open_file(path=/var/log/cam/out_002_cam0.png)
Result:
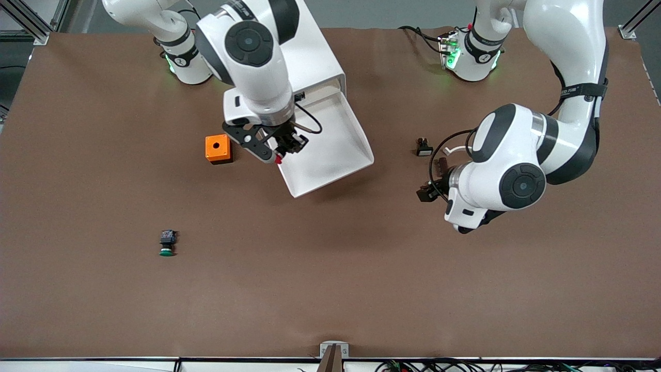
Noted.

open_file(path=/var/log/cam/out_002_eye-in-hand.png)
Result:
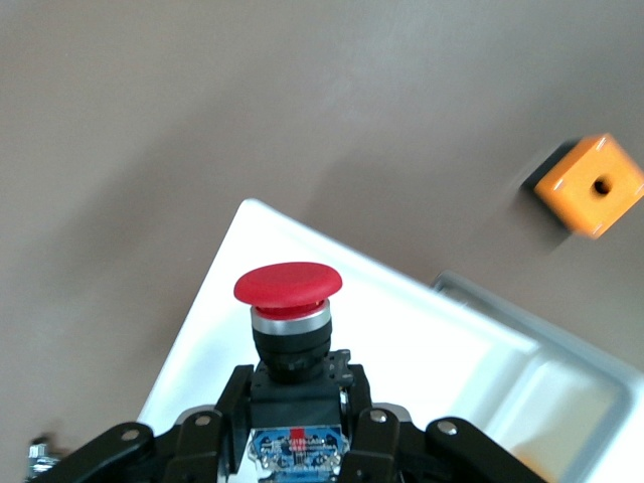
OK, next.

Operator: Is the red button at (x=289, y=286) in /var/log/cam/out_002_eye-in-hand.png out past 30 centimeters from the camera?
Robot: No
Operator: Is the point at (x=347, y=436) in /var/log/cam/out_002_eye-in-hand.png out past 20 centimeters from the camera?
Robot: No
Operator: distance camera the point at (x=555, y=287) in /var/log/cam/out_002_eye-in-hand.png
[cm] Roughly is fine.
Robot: Approximately 49 centimeters
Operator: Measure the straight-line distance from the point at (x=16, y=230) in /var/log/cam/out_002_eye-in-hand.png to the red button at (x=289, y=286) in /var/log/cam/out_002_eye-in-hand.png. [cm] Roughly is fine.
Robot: Approximately 47 centimeters
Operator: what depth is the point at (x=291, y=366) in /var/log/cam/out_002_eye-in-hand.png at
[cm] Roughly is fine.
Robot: Approximately 14 centimeters
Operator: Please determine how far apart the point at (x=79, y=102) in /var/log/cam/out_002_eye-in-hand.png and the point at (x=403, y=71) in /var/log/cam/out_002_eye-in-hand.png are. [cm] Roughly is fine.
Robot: Approximately 36 centimeters
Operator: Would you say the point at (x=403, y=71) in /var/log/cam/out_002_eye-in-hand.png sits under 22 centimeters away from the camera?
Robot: No
